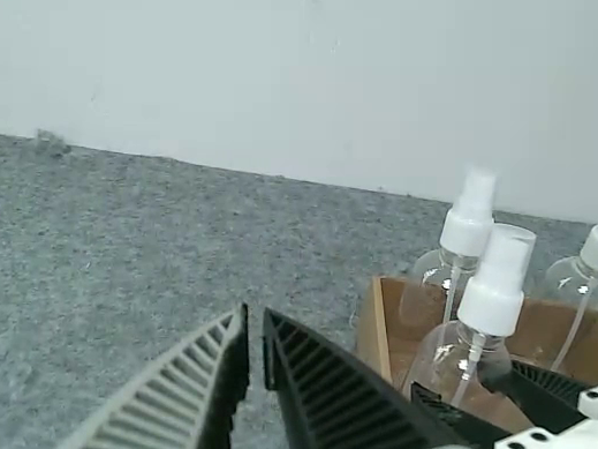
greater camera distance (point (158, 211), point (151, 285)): Point (158, 211).
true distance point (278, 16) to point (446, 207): 26.0 centimeters.
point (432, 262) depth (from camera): 29.4 centimeters.
